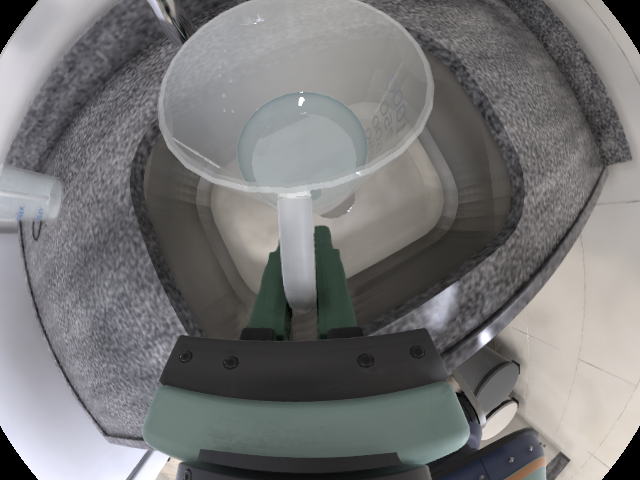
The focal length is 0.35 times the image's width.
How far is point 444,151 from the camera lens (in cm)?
28.9

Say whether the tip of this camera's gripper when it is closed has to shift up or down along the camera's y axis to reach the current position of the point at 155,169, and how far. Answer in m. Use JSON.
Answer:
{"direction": "up", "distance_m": 0.076}

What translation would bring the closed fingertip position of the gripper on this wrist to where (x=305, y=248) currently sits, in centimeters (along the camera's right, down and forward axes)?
(0.6, 0.6, -9.3)

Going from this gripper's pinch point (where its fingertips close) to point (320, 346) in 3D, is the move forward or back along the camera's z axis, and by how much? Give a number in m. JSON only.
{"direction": "back", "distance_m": 0.110}

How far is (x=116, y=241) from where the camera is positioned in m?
0.156

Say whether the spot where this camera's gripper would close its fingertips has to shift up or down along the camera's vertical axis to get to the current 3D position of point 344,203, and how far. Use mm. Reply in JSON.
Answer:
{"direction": "up", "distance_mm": 51}

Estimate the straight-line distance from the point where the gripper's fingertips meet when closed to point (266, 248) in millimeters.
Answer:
171

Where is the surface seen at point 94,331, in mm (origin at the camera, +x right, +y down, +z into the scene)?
(-279, 113, 157)

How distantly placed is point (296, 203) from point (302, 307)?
1.53 inches

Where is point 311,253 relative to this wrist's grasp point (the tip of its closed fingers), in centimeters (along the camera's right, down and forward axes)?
(0.8, 0.7, -9.0)

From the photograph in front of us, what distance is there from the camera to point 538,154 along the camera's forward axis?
0.163m

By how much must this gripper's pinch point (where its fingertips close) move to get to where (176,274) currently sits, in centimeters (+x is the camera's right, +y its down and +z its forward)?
(-13.4, 3.8, 2.3)

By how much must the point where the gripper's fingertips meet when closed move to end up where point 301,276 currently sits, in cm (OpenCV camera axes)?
(0.4, 1.5, -9.3)

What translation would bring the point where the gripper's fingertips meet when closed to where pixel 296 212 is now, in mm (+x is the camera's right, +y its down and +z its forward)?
(3, -6, -95)

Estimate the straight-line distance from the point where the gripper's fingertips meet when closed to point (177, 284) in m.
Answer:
0.139

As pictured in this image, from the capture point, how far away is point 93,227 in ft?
0.507

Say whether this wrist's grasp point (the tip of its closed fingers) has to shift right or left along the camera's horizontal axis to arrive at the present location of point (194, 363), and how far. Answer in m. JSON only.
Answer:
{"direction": "left", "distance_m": 0.025}

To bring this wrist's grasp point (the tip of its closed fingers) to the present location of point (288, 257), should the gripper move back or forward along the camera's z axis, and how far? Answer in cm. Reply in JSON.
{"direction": "back", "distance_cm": 9.3}
